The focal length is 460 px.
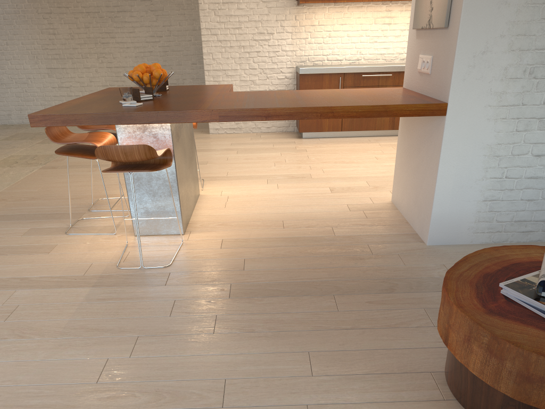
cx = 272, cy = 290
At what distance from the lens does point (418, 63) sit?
327 centimetres

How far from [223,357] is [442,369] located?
972 millimetres

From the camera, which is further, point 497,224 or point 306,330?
point 497,224

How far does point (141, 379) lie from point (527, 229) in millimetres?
2703

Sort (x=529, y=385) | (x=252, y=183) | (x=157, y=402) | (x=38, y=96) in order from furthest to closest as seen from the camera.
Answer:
(x=38, y=96) > (x=252, y=183) > (x=157, y=402) > (x=529, y=385)

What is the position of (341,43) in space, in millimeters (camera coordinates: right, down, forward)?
(974, -3498, 6558)

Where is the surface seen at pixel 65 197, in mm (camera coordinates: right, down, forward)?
(-1958, -880, 4382)

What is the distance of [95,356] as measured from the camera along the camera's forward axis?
85.2 inches

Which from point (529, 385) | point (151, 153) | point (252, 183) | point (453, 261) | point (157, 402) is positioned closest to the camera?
point (529, 385)

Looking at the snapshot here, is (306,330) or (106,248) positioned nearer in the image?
(306,330)

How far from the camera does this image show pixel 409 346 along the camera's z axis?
2.18 meters

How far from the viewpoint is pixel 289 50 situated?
6.59 m

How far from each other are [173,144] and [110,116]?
0.50m

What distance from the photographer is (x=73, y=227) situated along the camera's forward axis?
12.1ft

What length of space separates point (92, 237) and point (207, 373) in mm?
1956

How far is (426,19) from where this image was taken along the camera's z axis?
3.01 m

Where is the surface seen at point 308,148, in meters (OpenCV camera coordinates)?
(0.47, -1.85, 6.03)

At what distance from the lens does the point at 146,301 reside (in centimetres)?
261

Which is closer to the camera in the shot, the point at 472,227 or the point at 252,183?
the point at 472,227

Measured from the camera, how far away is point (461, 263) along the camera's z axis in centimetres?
192

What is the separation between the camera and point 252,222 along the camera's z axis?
3685mm

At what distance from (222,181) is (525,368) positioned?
150 inches

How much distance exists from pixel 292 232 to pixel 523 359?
2.24 metres
